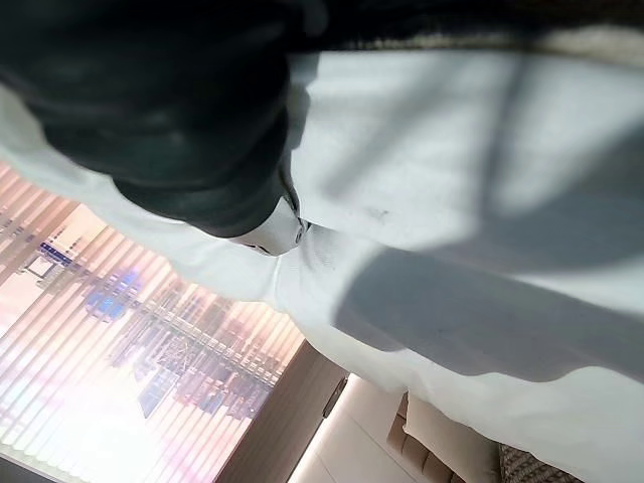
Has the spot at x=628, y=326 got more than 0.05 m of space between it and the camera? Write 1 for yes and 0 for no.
1

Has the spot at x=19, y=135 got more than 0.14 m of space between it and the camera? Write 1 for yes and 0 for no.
0

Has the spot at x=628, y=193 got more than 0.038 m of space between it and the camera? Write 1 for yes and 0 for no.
1

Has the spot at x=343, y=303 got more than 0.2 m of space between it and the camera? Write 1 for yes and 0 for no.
0

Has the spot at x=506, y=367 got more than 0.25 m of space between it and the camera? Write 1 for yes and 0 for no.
0

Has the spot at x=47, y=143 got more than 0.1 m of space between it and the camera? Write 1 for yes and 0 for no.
0

